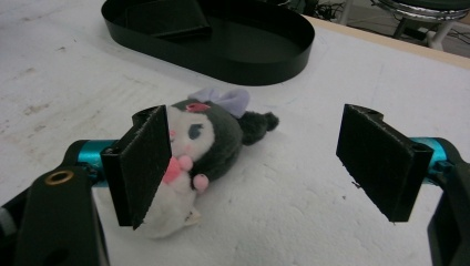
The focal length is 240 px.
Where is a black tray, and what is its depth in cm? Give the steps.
Pixel: (253, 51)
Endpoints: (118, 42), (312, 42)
Size in pixels = 312 - 118 = 194 px
Physical size ≈ 24.9 cm
Depth = focal length × physical size / size in pixels = 240 × 24.9 / 194 = 30.8 cm
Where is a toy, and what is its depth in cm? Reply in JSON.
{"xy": [213, 126], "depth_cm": 15.7}
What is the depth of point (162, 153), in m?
0.101
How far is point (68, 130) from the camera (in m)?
0.219
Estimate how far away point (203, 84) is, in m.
0.266
